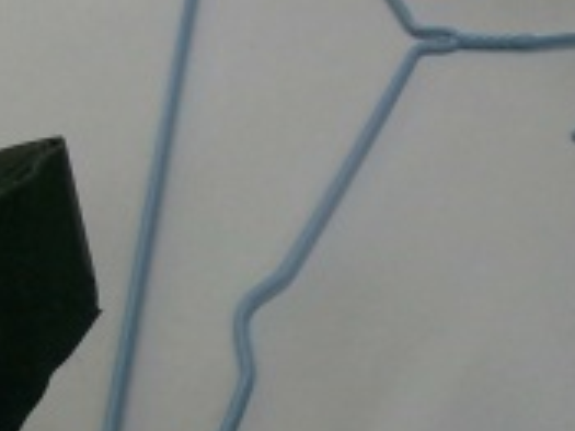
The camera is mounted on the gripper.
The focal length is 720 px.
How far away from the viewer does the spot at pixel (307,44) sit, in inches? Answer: 12.3 inches.
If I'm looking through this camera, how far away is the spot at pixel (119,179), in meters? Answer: Looks like 0.276 meters.
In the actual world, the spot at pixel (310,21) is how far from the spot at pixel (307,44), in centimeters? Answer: 1.5 centimeters or so.
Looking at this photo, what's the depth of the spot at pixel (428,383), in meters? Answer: 0.226 meters from the camera.
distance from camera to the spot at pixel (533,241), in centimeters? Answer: 25.5 centimeters, roughly.
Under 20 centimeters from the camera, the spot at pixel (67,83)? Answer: no
